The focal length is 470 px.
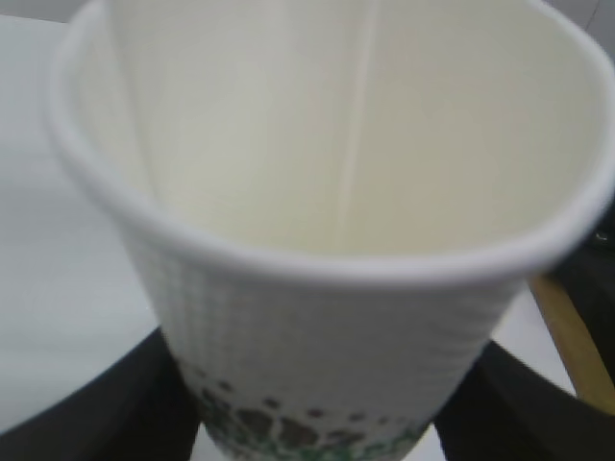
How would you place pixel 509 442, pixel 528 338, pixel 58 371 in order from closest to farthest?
pixel 509 442, pixel 58 371, pixel 528 338

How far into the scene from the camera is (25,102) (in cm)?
38.8

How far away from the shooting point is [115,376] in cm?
8.0

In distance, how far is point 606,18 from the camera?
53.4cm

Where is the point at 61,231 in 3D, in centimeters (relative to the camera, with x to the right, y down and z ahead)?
(-14.6, 1.0, 28.3)

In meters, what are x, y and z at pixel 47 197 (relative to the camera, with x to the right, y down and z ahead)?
(-0.166, -0.011, 0.305)

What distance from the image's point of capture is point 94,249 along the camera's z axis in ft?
0.903

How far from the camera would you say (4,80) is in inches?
16.23

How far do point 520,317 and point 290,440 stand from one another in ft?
0.800

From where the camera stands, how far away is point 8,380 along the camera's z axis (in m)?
0.209

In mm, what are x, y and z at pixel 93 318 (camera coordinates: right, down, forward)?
(-107, 52, 239)

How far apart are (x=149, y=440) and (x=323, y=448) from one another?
2.9 centimetres

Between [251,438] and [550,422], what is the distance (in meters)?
0.049

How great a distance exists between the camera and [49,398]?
0.675 feet

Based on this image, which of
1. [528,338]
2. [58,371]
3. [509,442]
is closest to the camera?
[509,442]

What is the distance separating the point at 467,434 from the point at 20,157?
1.127 feet

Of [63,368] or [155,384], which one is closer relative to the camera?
[155,384]

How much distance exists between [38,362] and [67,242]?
0.262 ft

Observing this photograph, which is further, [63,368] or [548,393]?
[63,368]

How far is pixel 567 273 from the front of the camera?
0.958 feet

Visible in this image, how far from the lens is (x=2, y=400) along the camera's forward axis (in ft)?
0.663

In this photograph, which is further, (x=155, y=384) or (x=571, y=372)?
(x=571, y=372)
